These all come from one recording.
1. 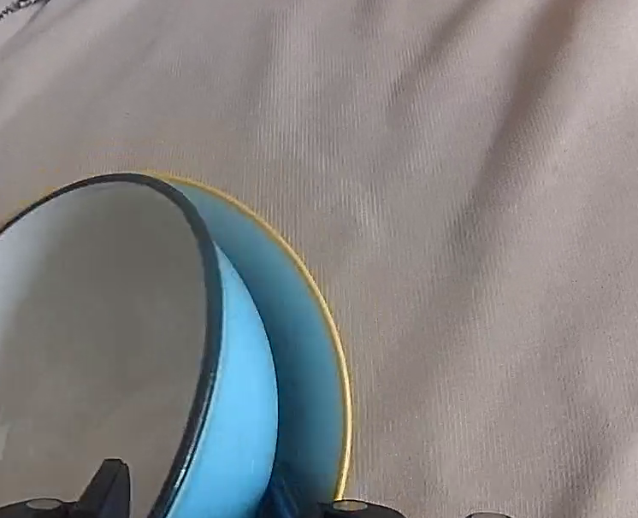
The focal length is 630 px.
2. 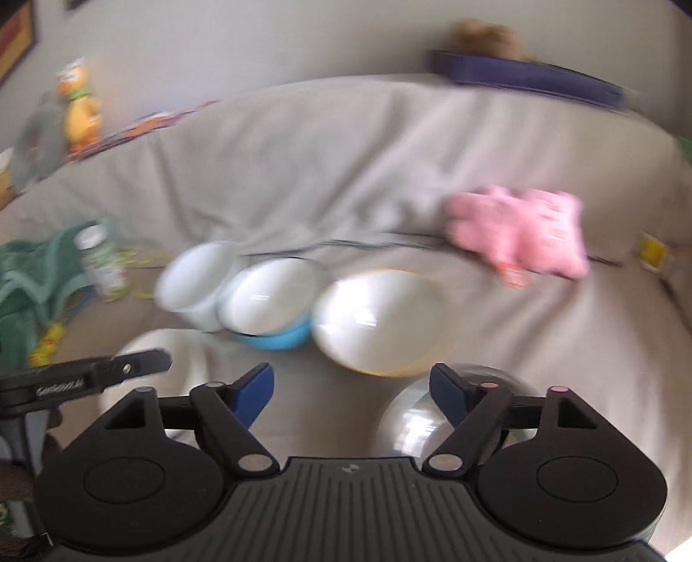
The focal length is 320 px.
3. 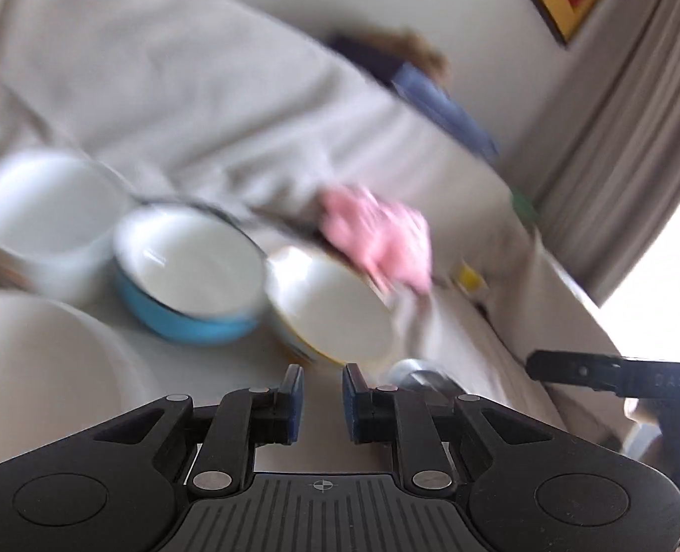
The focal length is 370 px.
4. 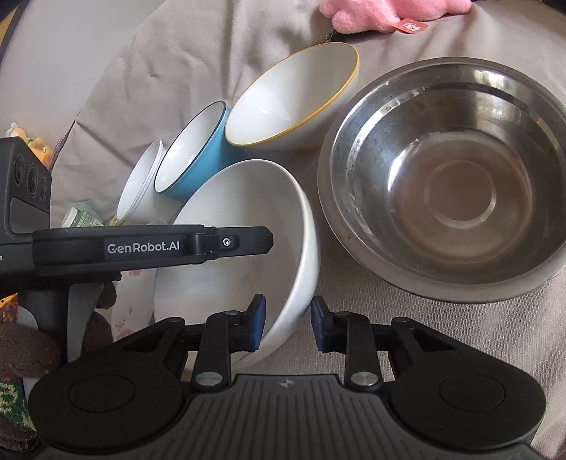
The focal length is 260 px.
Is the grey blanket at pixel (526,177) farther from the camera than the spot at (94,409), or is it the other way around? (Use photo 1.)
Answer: The grey blanket at pixel (526,177), it's more distant.
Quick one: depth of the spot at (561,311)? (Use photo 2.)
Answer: The camera is 40.4 cm from the spot at (561,311).
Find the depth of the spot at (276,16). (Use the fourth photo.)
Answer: Around 33.4 cm.
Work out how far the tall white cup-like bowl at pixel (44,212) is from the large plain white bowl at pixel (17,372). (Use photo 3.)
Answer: That's roughly 16.3 cm.
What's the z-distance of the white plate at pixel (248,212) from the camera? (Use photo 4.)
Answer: Estimated at 19.7 cm.
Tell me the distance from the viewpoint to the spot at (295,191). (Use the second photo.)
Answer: Roughly 55.8 cm.
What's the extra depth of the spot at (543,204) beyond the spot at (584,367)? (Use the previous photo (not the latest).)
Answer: 82.9 cm farther.
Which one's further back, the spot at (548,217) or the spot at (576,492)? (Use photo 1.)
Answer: The spot at (548,217) lies farther out.
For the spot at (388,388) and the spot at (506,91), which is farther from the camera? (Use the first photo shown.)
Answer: My answer is the spot at (506,91).
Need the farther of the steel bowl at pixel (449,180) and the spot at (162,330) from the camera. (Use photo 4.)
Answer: That's the steel bowl at pixel (449,180).
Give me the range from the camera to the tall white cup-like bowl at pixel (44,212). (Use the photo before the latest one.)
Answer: The depth is 26.6 cm.
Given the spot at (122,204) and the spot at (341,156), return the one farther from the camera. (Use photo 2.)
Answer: I think the spot at (122,204).
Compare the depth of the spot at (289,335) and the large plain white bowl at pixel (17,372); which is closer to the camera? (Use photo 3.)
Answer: That would be the large plain white bowl at pixel (17,372).
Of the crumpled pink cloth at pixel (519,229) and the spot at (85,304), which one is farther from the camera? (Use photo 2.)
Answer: That would be the spot at (85,304).
